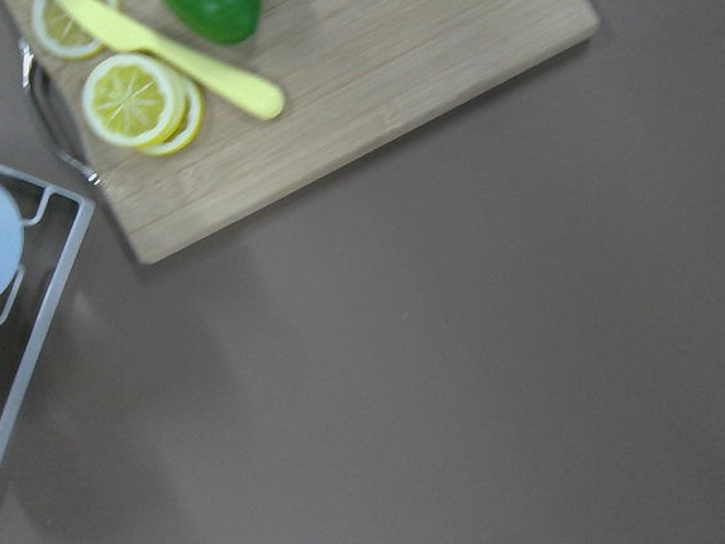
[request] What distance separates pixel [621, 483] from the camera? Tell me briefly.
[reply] 36.7 centimetres, roughly.
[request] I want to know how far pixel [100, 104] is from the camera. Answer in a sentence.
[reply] It's about 37.0 centimetres away.
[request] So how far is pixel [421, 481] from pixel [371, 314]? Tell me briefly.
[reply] About 11.2 centimetres apart.
